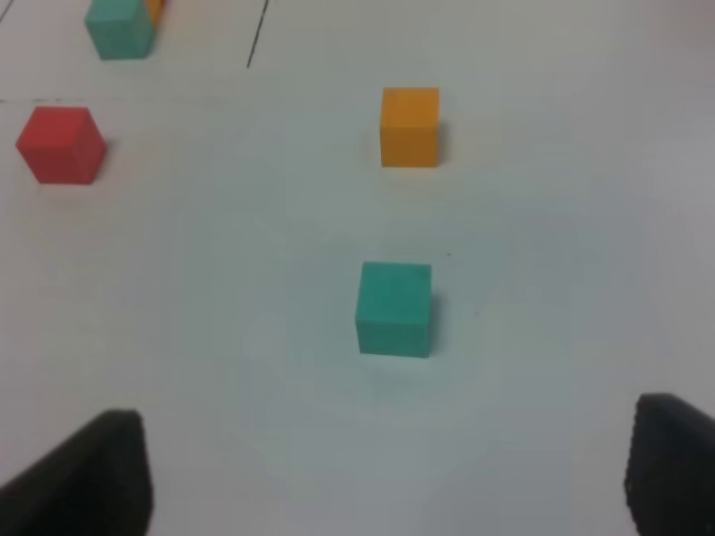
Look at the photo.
Estimate how far from the lens the teal block @ (393, 309) is. Use cm.
About 36.9 cm.

Which of the surface at (184, 145) and the surface at (501, 391) is the camera farther from?
The surface at (184, 145).

how far past the surface at (89, 484) is the surface at (206, 277), depth-wise
Use cm.
About 34.2 cm.

Find the depth of the surface at (606, 315). Use cm.
About 39.7 cm.

i need the depth for the surface at (208, 102)
Use cm.
About 55.1 cm.

how far is the teal block @ (393, 309) from the surface at (206, 277) in real life
Use cm.
About 13.9 cm.

